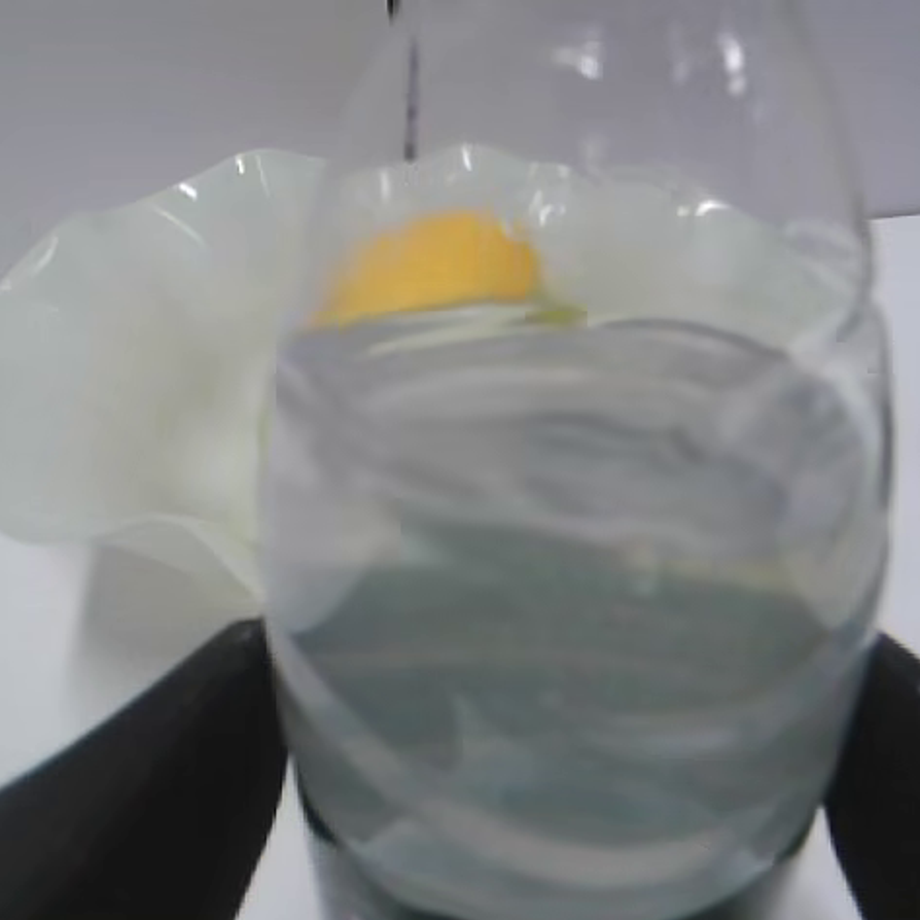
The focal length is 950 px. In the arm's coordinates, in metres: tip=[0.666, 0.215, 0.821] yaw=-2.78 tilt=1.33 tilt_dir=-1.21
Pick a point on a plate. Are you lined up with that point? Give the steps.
Plate: pixel (119, 428)
Spot straight below the gripper: below the image
Gap right in the image: about -0.099 m
Gap up in the image: about 0.109 m
Image right, in the arm's axes = (cos(yaw), sin(yaw)) = (cos(-2.78), sin(-2.78)) = (-0.935, -0.354)
Image up, in the arm's axes = (-sin(yaw), cos(yaw)) = (0.354, -0.935)
Move = gap right * image right + gap up * image up = -0.099 * (-0.935, -0.354) + 0.109 * (0.354, -0.935) = (0.131, -0.067) m
Target = tip + move = (0.666, 0.215) + (0.131, -0.067) = (0.797, 0.148) m
Length of the move = sqrt(0.131^2 + (-0.067)^2) = 0.147 m
Lined up (within 0.02 m)? 0.147 >= 0.02, so no
